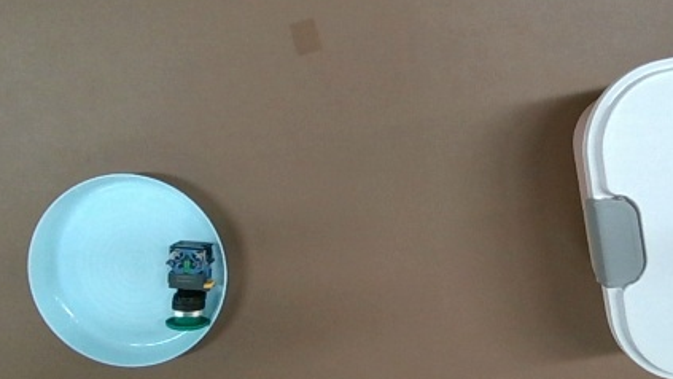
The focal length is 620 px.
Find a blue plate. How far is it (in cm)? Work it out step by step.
Location: (105, 236)
Endpoints: (29, 269), (225, 269)
Size in the image = 225 - 29 = 196 px
Physical size ≈ 18.2 cm
Distance = focal length × physical size / size in the image = 620 × 18.2 / 196 = 57.6 cm
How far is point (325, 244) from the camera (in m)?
0.59
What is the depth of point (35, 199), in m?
0.58
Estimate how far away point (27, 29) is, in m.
0.56
